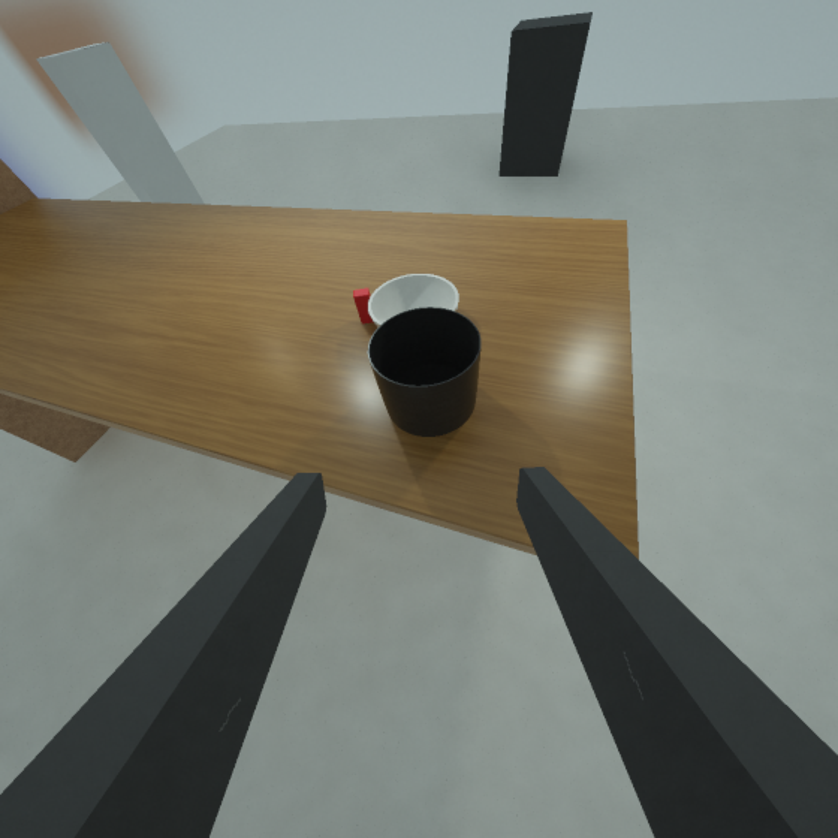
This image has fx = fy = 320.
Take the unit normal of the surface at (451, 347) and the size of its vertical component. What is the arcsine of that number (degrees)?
~1 degree

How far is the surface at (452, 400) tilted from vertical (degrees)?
~1 degree

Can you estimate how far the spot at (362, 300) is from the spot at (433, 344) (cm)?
~15.5cm

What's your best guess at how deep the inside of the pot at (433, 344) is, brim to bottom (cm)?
~9.7cm

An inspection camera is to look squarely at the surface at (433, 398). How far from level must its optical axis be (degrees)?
~0 degrees

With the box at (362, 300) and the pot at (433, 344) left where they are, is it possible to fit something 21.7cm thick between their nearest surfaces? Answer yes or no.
no

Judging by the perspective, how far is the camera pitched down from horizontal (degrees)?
~55 degrees

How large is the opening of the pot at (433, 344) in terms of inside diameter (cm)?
~12.4cm

